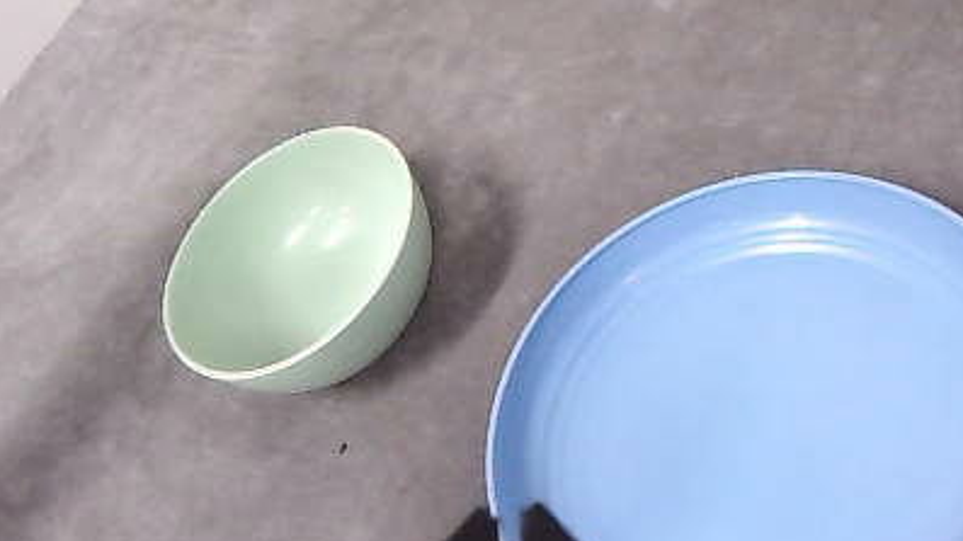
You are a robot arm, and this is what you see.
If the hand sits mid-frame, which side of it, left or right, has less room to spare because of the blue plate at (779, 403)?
right

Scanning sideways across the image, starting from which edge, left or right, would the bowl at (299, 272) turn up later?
right

